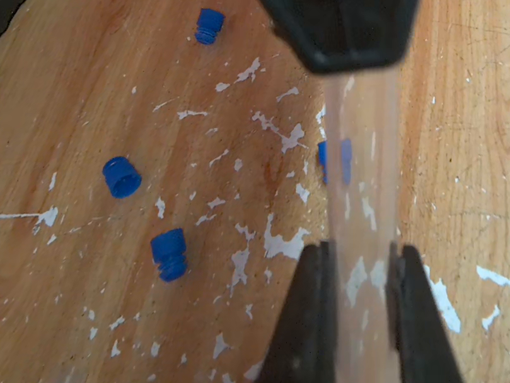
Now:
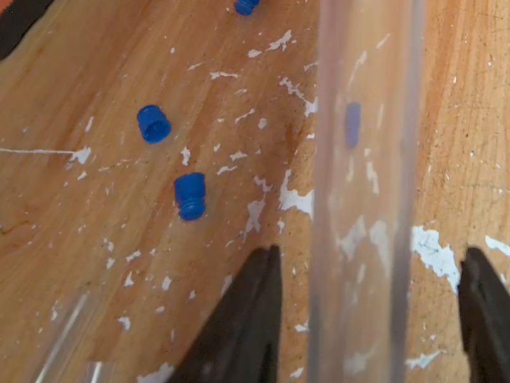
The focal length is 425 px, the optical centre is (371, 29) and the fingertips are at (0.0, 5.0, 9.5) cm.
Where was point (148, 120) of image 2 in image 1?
[116, 175]
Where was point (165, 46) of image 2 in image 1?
[125, 85]
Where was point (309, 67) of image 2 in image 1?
[281, 98]
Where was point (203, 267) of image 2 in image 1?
[192, 327]
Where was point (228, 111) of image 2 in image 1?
[201, 154]
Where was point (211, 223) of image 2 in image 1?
[195, 279]
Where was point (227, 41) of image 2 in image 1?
[192, 75]
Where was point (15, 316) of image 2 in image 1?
out of view
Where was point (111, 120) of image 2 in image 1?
[76, 175]
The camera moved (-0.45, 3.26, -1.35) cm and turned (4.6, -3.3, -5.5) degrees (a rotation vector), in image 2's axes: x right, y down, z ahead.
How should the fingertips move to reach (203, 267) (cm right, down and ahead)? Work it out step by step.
Match in image 1: (192, 327)
Lens distortion: small
Corrected for the turn = (192, 327) rotated by (-4.6, 3.3, 5.5) degrees = (180, 354)
Shift in y = 354 − 267 = 87 px
Pixels from centre = 354 − 29 = 325 px
Depth = (focal length × move down − pixels from centre × move ahead) ÷ shift = (425 × 3.26 − 325 × (-1.35)) ÷ 87 = (1385.5 − (-438.75)) ÷ 87 = 1824.25 ÷ 87 = 21.0 cm
Right of the camera ≈ -8.3 cm
Down from the camera ≈ 11.0 cm
From the fingertips = (right, down, depth) − fingertips = (-8.3, 11.0, 21.0) − (0.0, 5.0, 9.5) = (-8.3, 6.0, 11.5) cm
Is that point where the fingertips would close? no
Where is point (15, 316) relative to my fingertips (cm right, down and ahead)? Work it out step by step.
Match in image 1: out of view, so can't triangulate
Estimated depth ≈ 22.7 cm
Right of the camera ≈ -19.1 cm
Down from the camera ≈ 14.4 cm
From the fingertips = (right, down, depth) − fingertips = (-19.1, 14.4, 22.7) − (0.0, 5.0, 9.5) = (-19.1, 9.4, 13.2) cm
Is that point where the fingertips would close? no
